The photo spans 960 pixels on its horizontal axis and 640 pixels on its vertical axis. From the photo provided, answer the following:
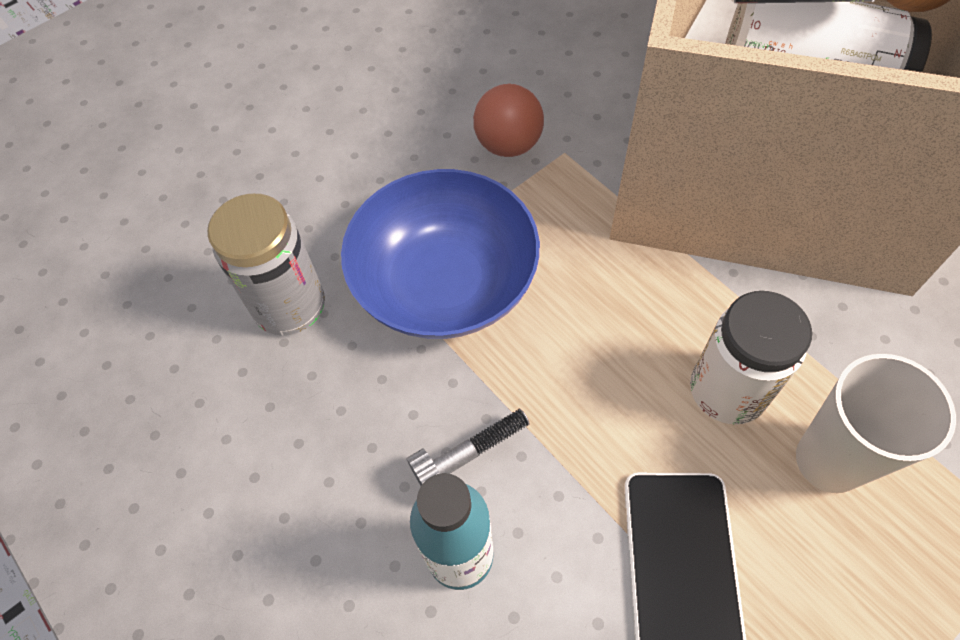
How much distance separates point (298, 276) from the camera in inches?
23.22

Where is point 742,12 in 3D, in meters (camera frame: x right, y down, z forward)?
(0.223, -0.262, 0.644)

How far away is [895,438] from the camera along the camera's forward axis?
0.534 metres

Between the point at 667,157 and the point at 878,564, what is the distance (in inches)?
13.09

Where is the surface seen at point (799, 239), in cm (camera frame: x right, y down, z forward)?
(26.1, -6.6, 61.7)

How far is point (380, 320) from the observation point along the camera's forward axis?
1.957 feet

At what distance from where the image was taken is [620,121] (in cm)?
75.0

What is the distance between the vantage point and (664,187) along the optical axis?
604 millimetres

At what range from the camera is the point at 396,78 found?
789mm

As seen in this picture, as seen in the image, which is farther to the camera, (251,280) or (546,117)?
(546,117)

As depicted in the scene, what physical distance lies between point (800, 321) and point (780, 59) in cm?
17.2

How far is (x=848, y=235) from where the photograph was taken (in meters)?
0.598

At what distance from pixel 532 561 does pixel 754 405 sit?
0.652 ft

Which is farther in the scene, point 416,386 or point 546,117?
point 546,117

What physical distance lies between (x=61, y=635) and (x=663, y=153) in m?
0.561

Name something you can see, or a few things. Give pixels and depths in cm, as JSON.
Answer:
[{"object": "bottle", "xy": [452, 531], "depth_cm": 43.1}, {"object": "bolt", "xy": [466, 448], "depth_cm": 56.7}]

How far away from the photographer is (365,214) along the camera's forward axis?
65.5 centimetres
